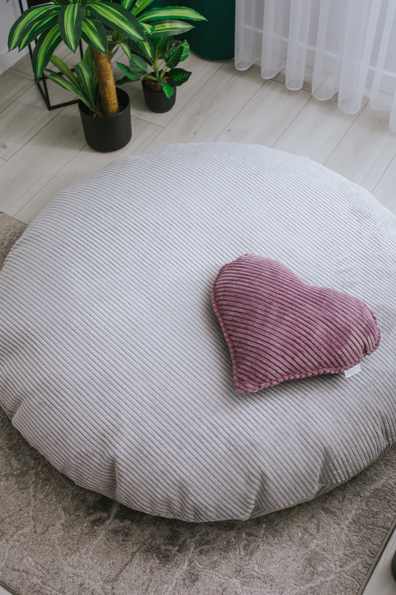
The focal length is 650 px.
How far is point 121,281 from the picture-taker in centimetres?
162

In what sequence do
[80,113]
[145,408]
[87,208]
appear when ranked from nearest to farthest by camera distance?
[145,408]
[87,208]
[80,113]

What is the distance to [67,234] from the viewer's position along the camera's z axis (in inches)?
69.1

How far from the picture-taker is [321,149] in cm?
238

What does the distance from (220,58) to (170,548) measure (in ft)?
6.38

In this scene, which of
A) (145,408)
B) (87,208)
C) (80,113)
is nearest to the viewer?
(145,408)

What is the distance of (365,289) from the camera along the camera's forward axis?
162cm

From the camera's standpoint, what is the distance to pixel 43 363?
156 cm

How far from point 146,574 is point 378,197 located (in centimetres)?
142

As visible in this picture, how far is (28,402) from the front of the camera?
1553 mm

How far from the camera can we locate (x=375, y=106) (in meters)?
2.45

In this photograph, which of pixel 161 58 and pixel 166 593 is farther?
pixel 161 58

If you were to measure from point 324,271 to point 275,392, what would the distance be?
360 mm

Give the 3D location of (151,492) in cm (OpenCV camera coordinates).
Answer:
(-10, 42, 144)

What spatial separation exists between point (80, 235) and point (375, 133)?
4.15 feet

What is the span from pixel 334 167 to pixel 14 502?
1.52 meters

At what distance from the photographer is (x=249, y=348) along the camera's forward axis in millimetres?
1440

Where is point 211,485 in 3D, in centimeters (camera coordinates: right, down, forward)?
(3, 40, 142)

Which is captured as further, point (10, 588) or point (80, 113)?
point (80, 113)

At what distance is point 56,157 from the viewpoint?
7.81 ft

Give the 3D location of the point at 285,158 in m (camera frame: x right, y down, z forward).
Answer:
(0.26, -0.41, 1.93)

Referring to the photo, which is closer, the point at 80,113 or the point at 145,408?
the point at 145,408

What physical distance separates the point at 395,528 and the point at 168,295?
2.53 ft
